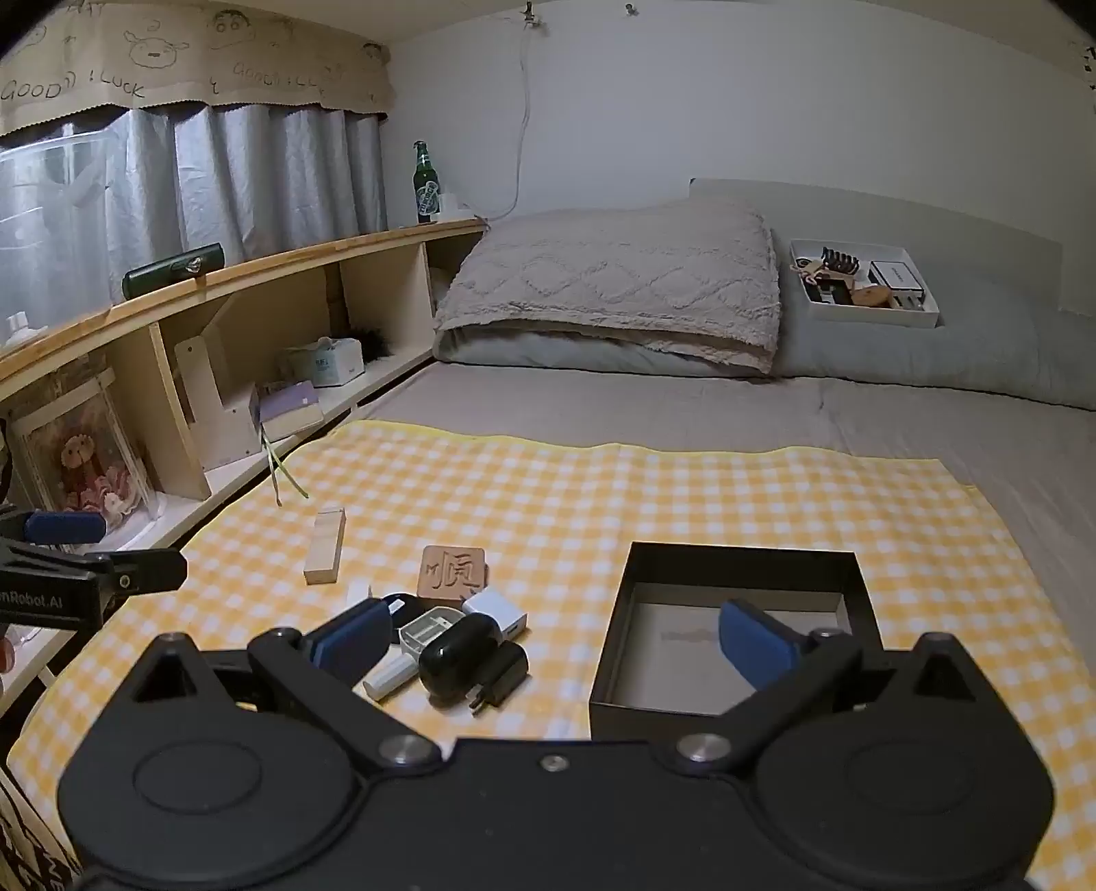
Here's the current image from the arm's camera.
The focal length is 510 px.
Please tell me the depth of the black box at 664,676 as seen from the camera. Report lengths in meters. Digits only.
0.381
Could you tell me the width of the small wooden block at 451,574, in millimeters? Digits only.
65
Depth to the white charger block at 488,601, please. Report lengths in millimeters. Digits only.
441
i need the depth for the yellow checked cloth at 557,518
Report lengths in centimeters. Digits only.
60.1
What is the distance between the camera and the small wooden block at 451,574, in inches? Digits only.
19.1
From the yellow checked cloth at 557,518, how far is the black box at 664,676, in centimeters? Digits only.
26.1
